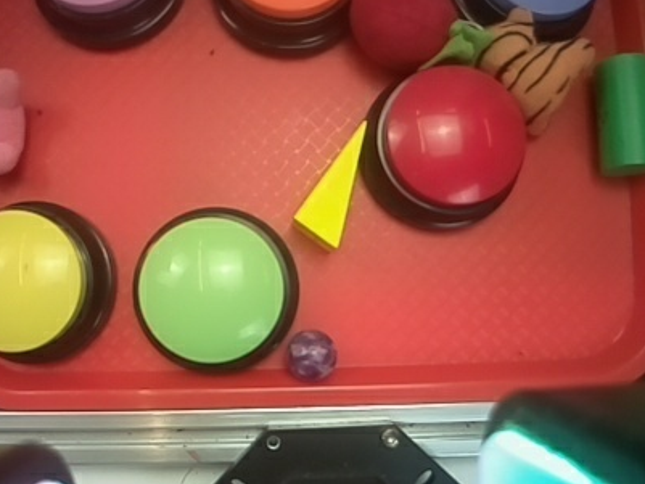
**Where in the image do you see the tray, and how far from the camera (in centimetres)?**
[266, 111], 29.8 centimetres

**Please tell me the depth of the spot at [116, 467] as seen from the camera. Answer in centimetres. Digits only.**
26.5

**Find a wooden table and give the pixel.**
wooden table not found

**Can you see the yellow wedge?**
yes

